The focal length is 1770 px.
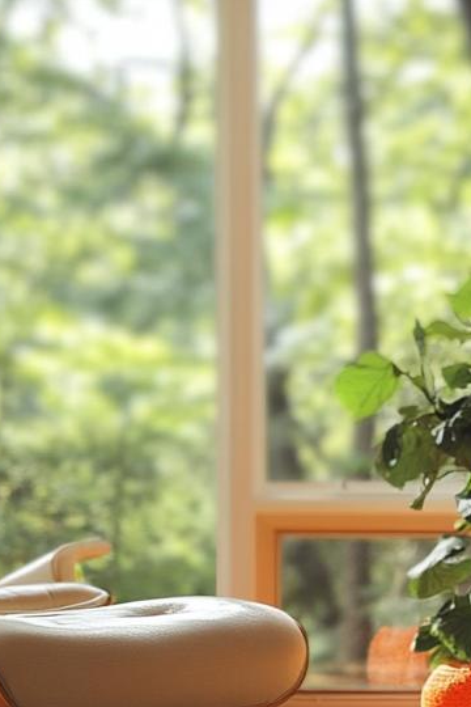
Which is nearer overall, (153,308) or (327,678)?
(327,678)

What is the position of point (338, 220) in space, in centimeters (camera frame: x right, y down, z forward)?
(36, -47, 626)

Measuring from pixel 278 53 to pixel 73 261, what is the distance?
182 cm

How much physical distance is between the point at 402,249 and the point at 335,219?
0.26 meters

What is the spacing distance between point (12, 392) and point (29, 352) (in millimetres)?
188

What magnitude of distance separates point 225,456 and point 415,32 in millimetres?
1907

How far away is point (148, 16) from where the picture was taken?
24.0 feet

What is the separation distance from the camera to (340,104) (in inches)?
244

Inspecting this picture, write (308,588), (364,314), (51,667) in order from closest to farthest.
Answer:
(51,667), (308,588), (364,314)

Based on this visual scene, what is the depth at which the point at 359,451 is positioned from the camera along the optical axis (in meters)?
5.88

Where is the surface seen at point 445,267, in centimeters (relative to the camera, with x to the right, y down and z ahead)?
(70, -28, 585)

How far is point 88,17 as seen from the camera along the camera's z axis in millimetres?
7365

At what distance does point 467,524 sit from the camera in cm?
415

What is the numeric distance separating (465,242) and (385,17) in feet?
2.61

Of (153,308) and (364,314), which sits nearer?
(364,314)

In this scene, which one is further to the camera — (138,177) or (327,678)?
(138,177)

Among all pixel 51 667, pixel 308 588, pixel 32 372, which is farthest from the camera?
pixel 32 372

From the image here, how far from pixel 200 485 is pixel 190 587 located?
21.8 inches

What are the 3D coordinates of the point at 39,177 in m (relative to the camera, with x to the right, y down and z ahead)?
(-0.82, -0.74, 7.48)

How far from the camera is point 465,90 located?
5803 millimetres

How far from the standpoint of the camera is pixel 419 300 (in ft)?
19.8

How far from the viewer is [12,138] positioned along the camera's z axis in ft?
24.4

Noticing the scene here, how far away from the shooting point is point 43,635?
8.92ft
